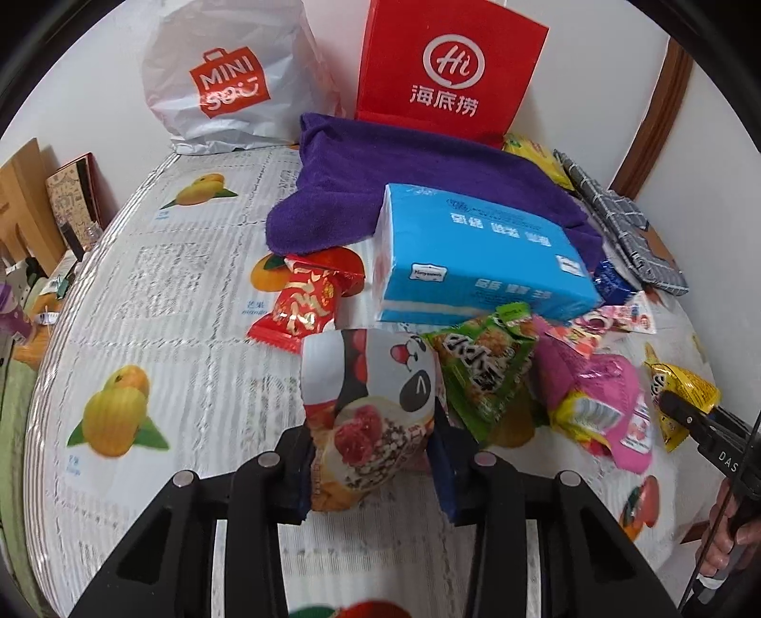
### The panda-print snack packet near <368, 382> stays where it is. Does the yellow packet near <516, 144> need to move up or down in the image to get there?
Down

### The yellow packet near <516, 144> doesn't move. Which way, right or left, does the purple towel near <350, 159> need to travel in the image to reach it?
Right

### On the screen, to get to the panda-print snack packet near <368, 382>, which vertical direction does the purple towel near <350, 159> need to take?
Down

### To put the yellow packet near <516, 144> where the panda-print snack packet near <368, 382> is, should it go right or left in the photo?
Left

